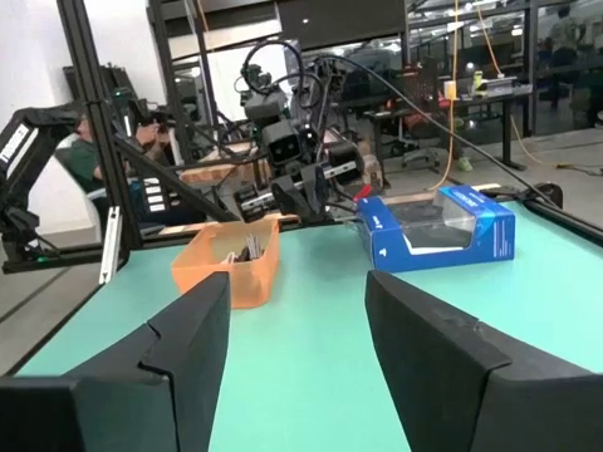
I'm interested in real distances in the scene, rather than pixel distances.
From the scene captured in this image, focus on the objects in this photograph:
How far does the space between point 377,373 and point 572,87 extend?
16.524 feet

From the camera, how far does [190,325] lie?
2.89 inches

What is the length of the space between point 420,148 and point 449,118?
1.375 feet

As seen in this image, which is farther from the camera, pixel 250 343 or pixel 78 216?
pixel 78 216

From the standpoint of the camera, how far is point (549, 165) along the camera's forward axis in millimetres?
3735

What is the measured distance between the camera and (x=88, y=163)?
2194mm

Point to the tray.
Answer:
[231,269]

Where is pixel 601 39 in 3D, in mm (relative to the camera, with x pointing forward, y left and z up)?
(4217, -2943, 1839)

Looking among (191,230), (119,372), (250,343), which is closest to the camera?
(119,372)

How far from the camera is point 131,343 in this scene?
66mm

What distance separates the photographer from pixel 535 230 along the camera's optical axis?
0.615 metres

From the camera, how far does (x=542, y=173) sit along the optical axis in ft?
11.646

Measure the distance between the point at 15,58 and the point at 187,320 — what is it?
14.477ft

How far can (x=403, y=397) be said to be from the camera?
87 mm

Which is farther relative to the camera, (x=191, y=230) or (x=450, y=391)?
(x=191, y=230)

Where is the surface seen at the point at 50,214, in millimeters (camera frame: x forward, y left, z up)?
(3862, 2497, 118)

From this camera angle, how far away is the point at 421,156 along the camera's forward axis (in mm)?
4048

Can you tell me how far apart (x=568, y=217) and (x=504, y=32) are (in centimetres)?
427.8
